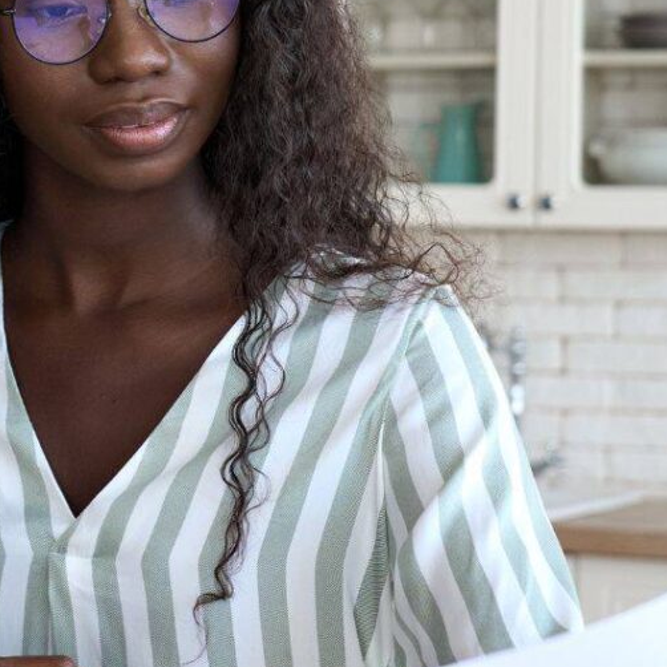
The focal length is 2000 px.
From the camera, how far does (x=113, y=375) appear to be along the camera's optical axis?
5.45 feet

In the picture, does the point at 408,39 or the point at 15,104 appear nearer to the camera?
the point at 15,104

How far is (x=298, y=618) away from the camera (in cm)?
156

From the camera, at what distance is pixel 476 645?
1.43 m

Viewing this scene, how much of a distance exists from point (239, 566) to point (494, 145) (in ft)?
7.55

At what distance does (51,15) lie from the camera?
159 centimetres

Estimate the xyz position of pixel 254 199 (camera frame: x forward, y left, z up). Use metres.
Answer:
(1.68, 0.07, 0.11)

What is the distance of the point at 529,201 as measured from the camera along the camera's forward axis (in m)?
3.72

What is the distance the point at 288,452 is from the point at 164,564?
0.13 meters

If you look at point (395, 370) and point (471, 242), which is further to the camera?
point (471, 242)

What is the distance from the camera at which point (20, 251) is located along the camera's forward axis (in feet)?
5.79

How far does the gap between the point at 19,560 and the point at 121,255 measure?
275mm

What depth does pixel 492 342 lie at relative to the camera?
395 cm

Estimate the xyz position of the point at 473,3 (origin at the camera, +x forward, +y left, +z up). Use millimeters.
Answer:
(3781, -265, 623)

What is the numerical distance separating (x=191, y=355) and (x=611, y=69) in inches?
87.7

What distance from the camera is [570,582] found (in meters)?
1.48

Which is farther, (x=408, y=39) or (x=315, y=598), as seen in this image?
(x=408, y=39)

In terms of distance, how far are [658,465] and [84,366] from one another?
2440 millimetres

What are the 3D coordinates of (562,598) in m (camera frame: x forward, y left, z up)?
(1.45, -0.17, -0.19)

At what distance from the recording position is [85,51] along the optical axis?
1.57m

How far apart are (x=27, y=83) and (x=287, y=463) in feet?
1.23
